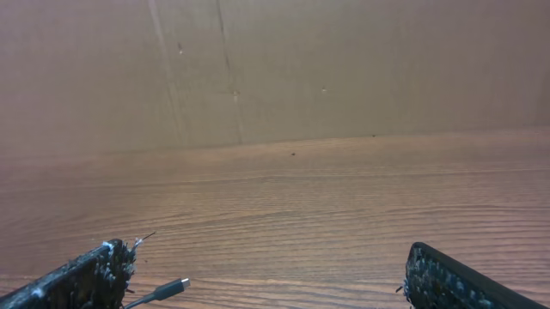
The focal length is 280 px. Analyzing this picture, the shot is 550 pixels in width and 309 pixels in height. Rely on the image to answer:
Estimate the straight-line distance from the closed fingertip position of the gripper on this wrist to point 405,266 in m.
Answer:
0.26

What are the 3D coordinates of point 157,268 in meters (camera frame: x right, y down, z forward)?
(-0.141, 0.142, 0.341)

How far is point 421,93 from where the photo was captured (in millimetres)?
560

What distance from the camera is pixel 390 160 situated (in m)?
0.50

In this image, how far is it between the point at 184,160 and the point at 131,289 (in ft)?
1.09

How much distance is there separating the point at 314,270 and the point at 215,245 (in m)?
0.13

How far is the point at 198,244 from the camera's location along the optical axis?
0.37 metres

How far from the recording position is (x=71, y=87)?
2.148ft

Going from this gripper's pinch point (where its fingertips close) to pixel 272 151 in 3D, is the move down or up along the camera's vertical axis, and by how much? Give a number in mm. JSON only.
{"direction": "up", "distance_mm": 39}

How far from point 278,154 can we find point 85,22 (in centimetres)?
49.5

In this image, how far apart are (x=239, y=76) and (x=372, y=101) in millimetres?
285

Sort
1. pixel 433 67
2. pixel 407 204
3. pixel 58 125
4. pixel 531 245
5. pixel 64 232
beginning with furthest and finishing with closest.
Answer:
pixel 58 125, pixel 433 67, pixel 64 232, pixel 407 204, pixel 531 245

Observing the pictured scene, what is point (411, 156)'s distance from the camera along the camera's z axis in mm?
504

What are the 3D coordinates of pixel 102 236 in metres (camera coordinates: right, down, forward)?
(-0.252, 0.124, 0.411)

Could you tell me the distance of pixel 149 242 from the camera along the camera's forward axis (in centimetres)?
38.8

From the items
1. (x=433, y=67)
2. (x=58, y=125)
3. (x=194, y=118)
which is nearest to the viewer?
(x=433, y=67)

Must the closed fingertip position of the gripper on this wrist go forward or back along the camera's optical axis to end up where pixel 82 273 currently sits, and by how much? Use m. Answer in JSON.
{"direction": "back", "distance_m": 0.024}

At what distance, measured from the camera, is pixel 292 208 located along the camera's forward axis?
1.364 ft

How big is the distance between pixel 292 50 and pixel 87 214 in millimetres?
480

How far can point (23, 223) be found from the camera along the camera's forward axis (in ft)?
1.54

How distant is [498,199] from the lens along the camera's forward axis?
0.37 m

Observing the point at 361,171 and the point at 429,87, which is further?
the point at 429,87

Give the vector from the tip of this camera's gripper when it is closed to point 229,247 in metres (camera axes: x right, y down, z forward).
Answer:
(-0.056, 0.087, 0.264)

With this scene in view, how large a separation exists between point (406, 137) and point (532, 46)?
261mm

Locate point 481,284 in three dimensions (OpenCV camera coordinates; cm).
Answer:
(4.9, 3.1, 6.5)

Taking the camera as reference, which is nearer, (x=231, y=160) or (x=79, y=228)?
(x=79, y=228)
